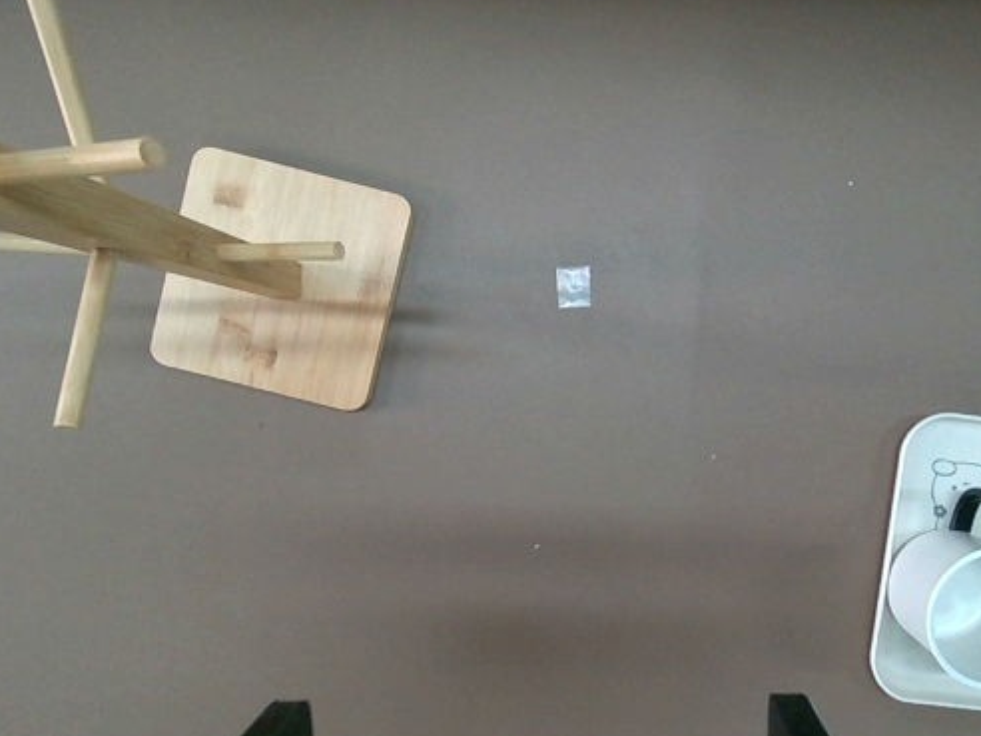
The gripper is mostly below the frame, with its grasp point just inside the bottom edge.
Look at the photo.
Q1. If I want the jaws centered on the small pale scrap at (573, 276) vertically in the wrist view, how far up or down do I go? Report lengths in centimeters.
A1. 13.4cm up

Q2. Tell me whether the jaws would still fall short of the small pale scrap at (573, 276) once pushed 20cm along their axis.
A2. Yes

